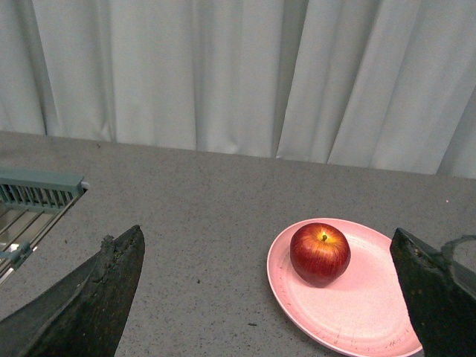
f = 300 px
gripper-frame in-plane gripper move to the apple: Right: 9.7 centimetres, down: 19.7 centimetres
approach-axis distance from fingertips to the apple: 20.9 centimetres
